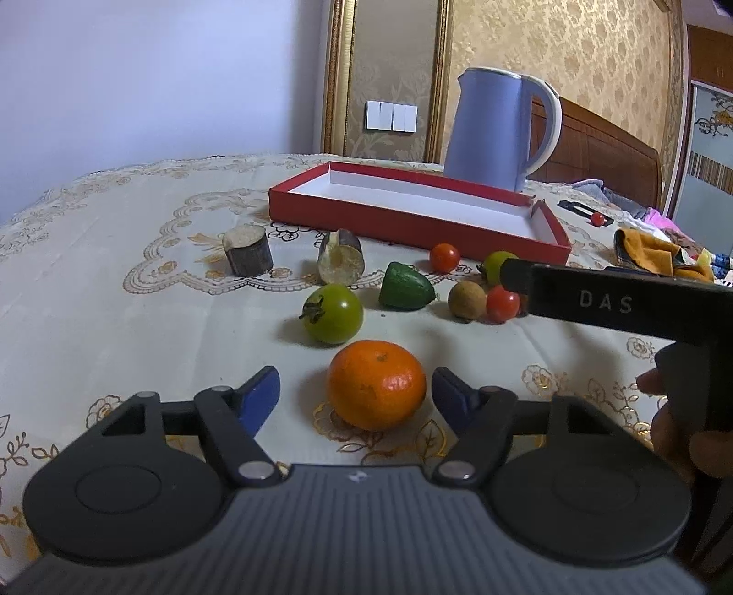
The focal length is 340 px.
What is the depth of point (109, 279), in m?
0.233
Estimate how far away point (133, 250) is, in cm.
28.0
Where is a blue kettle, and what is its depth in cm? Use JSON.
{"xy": [489, 139], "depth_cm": 49.1}
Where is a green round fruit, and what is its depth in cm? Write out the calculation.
Pixel: (332, 316)
Opposite edges: (309, 333), (356, 296)
Size in pixels = √((356 − 309)² + (333 − 296)²) = 60 px
Actual size ≈ 3.3 cm
Distance = focal length × actual size / size in pixels = 340 × 3.3 / 60 = 18.7 cm
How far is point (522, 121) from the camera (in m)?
0.475
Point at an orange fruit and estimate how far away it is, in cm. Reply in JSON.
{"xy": [378, 385], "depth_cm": 13.5}
